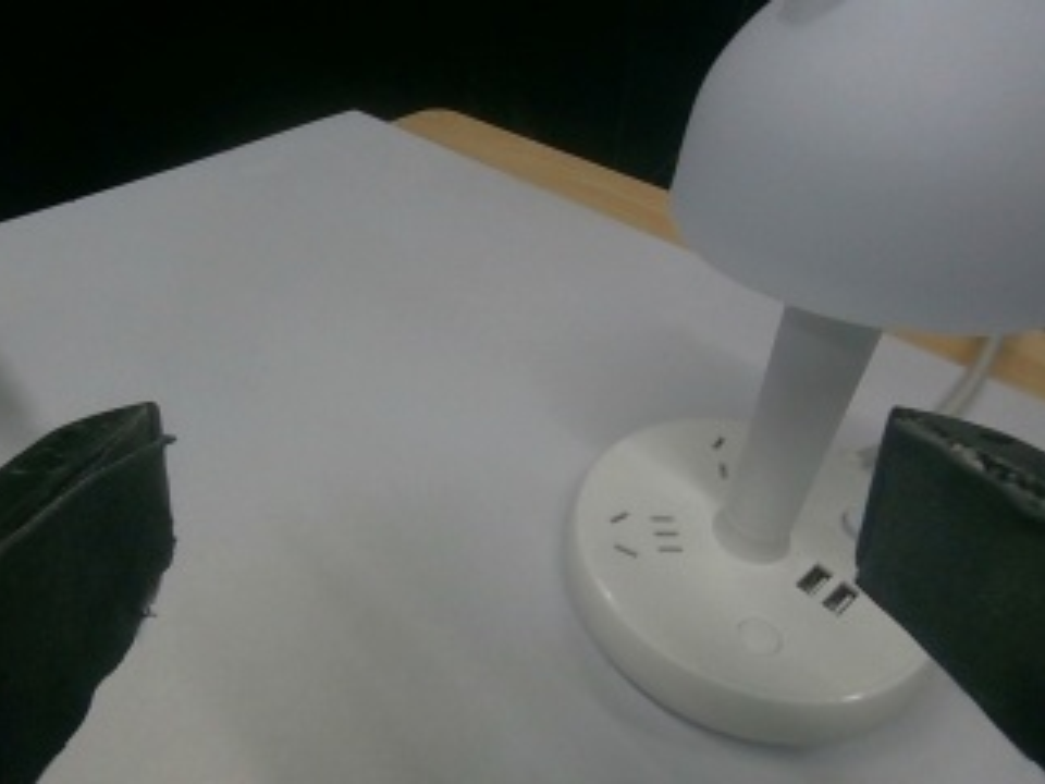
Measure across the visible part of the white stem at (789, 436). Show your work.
Real size ≈ 2.1 cm
Opposite edges: (751, 424), (828, 449)
Size in pixels = √((828 − 751)² + (449 − 424)²) = 81 px
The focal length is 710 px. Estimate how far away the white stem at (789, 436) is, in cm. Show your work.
Depth = focal length × real size ÷ size in pixels = 710 × 2.1 ÷ 81 = 18.4 cm
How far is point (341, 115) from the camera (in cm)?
61.5
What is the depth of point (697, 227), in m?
0.153
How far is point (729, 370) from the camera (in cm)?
34.7
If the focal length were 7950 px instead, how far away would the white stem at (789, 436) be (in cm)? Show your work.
Depth = focal length × real size ÷ size in pixels = 7950 × 2.1 ÷ 81 = 206.1 cm
